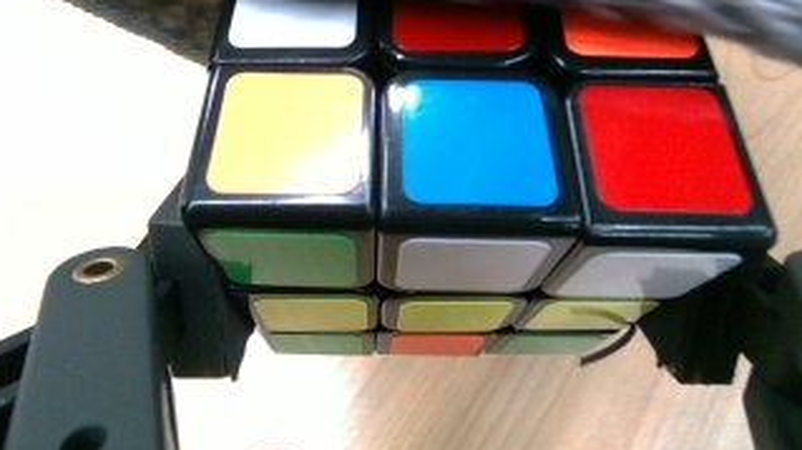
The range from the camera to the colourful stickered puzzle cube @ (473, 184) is 63 millimetres.
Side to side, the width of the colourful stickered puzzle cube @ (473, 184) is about 67 millimetres.
